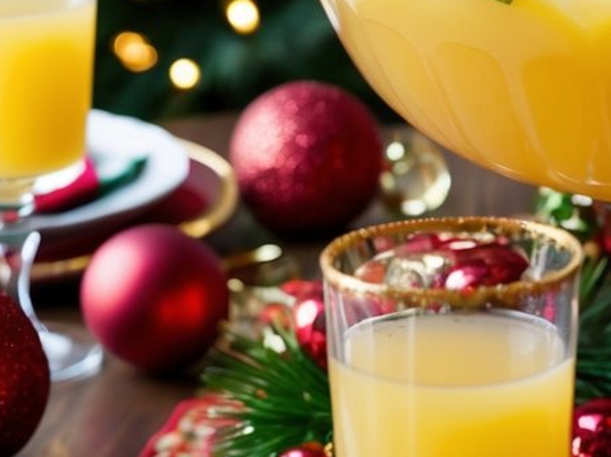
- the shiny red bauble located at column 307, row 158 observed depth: 126.1 centimetres
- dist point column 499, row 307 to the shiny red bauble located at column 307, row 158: 48.6 centimetres
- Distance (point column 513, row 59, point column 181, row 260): 25.7 centimetres
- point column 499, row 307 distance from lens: 78.4 centimetres
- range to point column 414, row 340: 79.2 centimetres
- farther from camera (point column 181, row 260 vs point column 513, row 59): Point column 181, row 260
